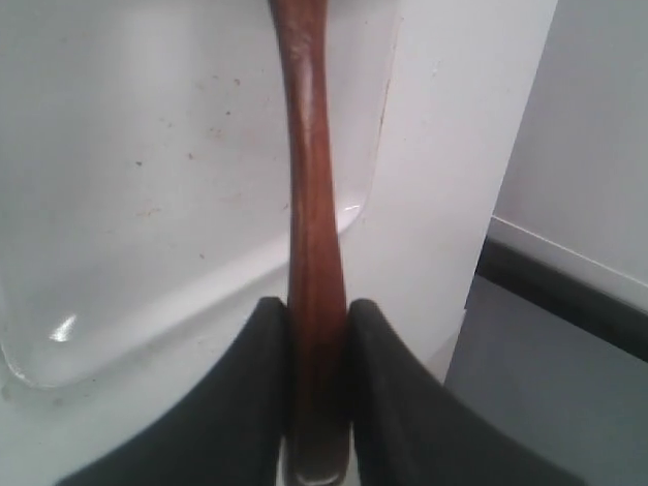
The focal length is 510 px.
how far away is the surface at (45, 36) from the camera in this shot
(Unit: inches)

~7.3 inches

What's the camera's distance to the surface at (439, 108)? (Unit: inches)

~17.7 inches

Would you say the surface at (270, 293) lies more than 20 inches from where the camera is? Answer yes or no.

no

